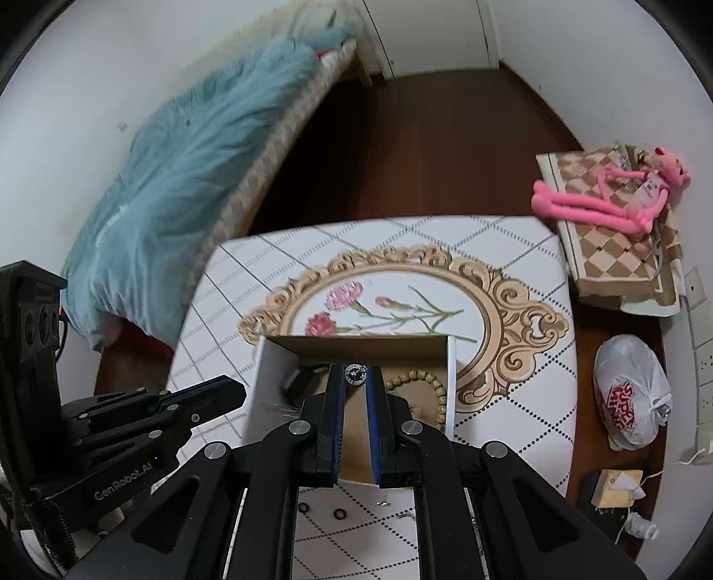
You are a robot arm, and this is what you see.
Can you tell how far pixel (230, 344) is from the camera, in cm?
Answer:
36.2 centimeters.
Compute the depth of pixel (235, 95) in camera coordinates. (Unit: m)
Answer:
0.750 meters.
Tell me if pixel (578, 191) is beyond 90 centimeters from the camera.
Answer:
No.
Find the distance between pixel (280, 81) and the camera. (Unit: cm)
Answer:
65.8 centimeters.
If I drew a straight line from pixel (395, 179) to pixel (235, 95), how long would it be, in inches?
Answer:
29.2 inches.
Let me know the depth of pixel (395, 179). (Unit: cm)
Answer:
103.2 centimeters.
